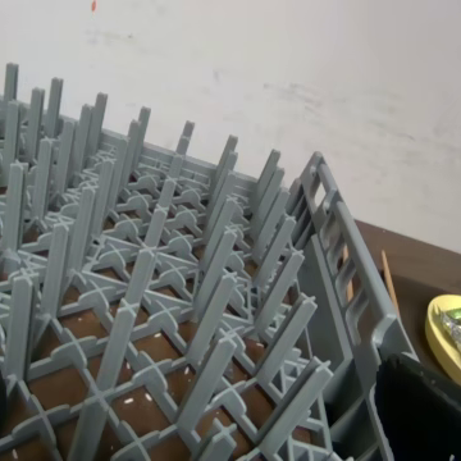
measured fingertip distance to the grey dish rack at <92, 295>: 22.8 cm.
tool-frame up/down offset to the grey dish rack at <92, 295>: Down by 10.9 cm.
